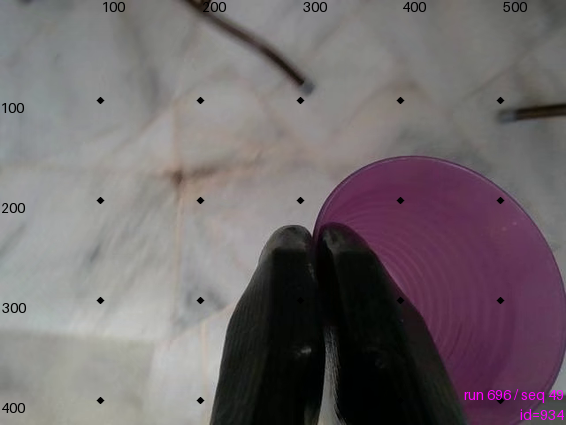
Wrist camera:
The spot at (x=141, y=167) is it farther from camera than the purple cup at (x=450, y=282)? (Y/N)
Y

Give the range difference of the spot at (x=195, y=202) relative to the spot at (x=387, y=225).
58.3 centimetres

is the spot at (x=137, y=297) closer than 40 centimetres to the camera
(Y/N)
N

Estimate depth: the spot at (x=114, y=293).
69.6 centimetres

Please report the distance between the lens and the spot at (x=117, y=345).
68.0 centimetres

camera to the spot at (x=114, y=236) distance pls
71.8 centimetres

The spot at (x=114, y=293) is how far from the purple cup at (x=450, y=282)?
70.0 centimetres

